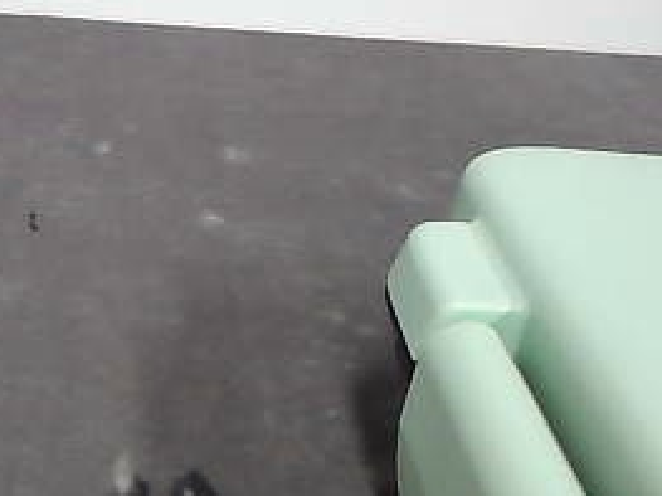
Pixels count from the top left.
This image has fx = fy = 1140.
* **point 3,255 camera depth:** 42.7 cm
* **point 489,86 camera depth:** 68.2 cm
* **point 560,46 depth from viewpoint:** 76.8 cm
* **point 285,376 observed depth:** 39.0 cm
